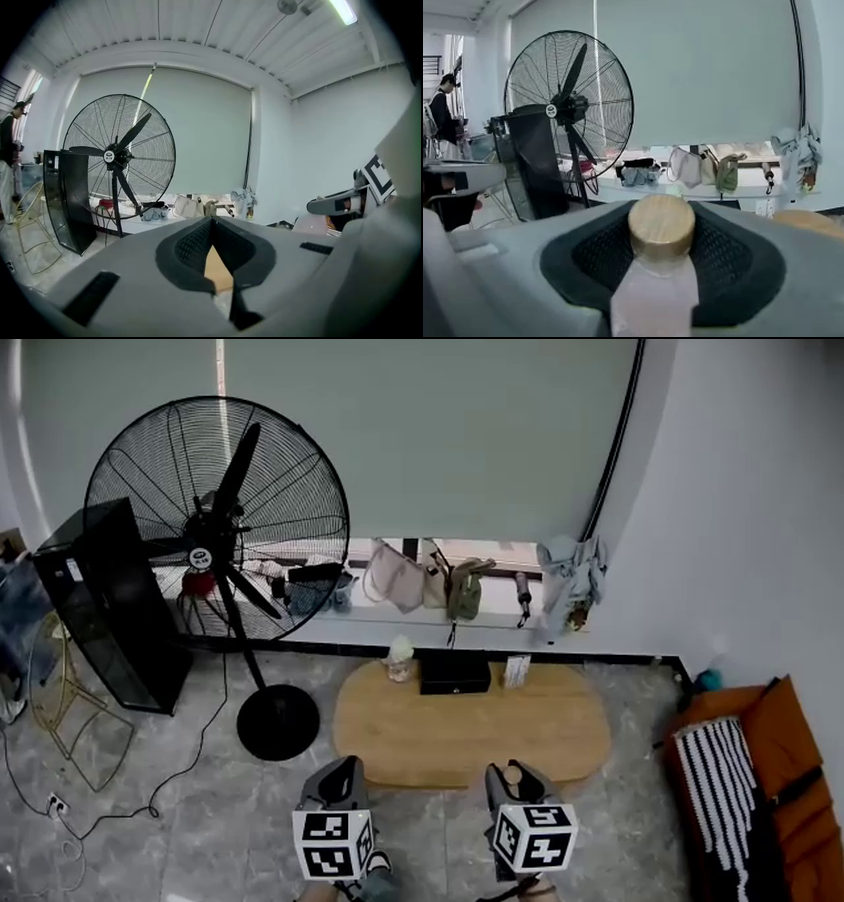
> Depth reading at the spot at pixel (678,137)? Report lengths in cm. Digits only.
132.8
> which of the spot at pixel (572,85) and the spot at pixel (706,75) does the camera see from farther away
spot at pixel (706,75)
> i need the depth for the spot at pixel (773,105)
Report lengths in cm. Digits only.
91.1
